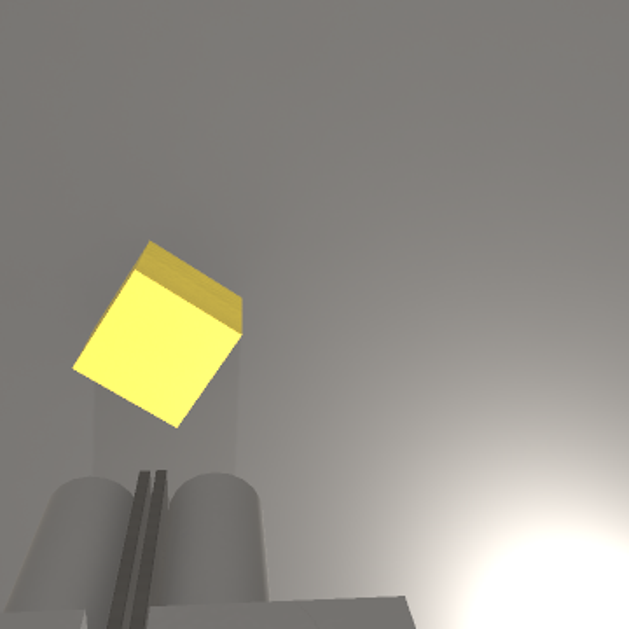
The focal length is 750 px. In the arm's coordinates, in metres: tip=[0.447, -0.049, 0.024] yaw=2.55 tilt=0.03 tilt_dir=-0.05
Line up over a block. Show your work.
Block: pixel (163, 336)
Where the gripper would land: (193, 333)
Offset right in the image ≈ -0.007 m
Offset up in the image ≈ -0.001 m
Image right, in the arm's axes = (cos(yaw), sin(yaw)) = (cos(2.55), sin(2.55)) = (-0.830, 0.558)
Image up, in the arm's axes = (-sin(yaw), cos(yaw)) = (-0.558, -0.830)
Move = offset right * image right + offset up * image up = -0.007 * (-0.830, 0.558) + (-0.001) * (-0.558, -0.830) = (0.006, -0.003) m
Goal = tip + move = (0.447, -0.049) + (0.006, -0.003) = (0.453, -0.052) m
Length of the move = sqrt(0.006^2 + (-0.003)^2) = 0.007 m
Already lined up (within 0.02 m)? 0.007 < 0.02, so yes
